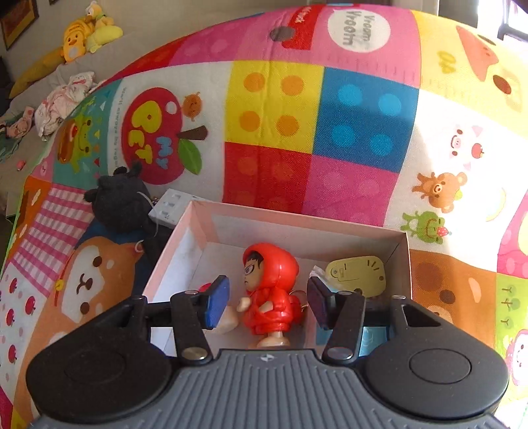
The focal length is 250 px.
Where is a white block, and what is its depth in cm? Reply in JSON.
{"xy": [170, 208], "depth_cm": 27.8}
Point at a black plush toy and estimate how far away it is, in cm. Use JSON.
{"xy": [122, 201], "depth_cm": 24.3}
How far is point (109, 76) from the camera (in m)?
0.78
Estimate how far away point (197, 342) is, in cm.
6.1
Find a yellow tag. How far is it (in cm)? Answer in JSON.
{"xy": [356, 274], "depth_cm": 20.0}
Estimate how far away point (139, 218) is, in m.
0.26
